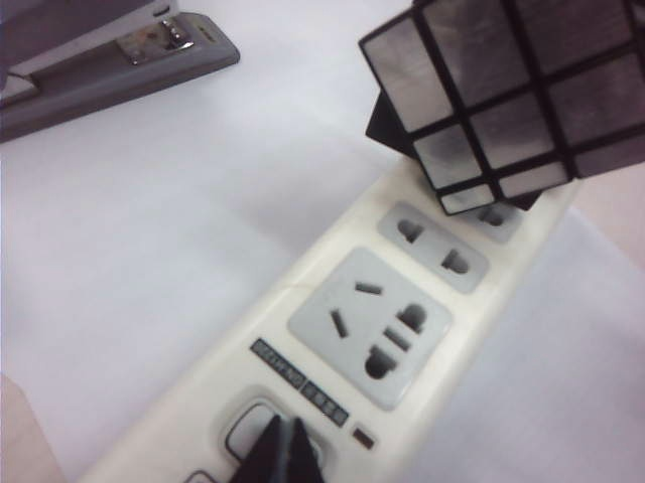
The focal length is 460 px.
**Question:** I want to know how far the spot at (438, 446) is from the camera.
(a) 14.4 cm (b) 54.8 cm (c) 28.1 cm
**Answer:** a

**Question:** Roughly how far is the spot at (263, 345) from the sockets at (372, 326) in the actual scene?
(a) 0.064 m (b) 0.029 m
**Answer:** b

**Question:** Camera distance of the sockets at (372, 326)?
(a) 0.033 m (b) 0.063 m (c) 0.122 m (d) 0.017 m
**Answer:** c

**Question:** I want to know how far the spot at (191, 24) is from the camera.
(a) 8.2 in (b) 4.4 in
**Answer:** a

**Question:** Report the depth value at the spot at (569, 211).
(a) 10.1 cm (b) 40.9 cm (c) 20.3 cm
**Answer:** c

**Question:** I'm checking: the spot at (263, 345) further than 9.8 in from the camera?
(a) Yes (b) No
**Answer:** b

